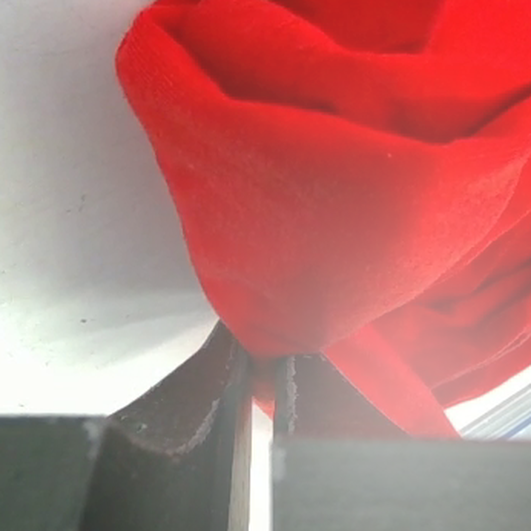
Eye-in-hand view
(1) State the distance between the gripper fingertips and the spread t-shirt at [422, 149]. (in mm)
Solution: 70 mm
